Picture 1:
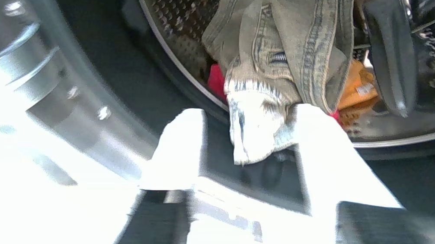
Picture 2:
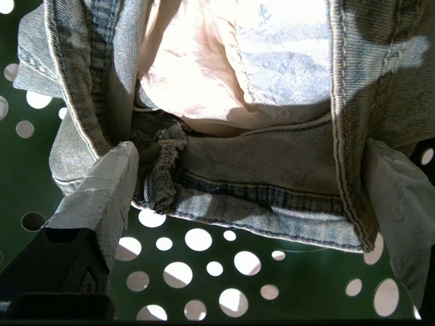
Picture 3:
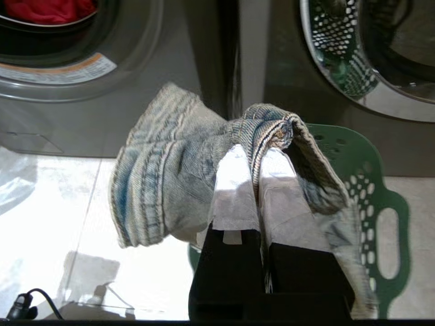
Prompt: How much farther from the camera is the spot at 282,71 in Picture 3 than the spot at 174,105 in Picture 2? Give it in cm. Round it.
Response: 31 centimetres

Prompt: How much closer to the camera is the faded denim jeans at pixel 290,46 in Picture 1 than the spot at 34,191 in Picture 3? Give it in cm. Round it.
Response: 53 centimetres

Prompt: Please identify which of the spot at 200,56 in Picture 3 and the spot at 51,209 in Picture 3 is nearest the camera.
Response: the spot at 200,56 in Picture 3

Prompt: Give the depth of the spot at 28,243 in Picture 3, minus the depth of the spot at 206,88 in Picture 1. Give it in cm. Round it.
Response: 40 centimetres

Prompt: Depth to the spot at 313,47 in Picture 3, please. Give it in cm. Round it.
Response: 38 centimetres

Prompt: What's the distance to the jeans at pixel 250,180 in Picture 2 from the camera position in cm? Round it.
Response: 14 centimetres

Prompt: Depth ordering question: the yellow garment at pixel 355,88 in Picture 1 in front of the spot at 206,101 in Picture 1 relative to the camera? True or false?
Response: false

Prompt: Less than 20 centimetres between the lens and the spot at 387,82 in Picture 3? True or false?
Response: false

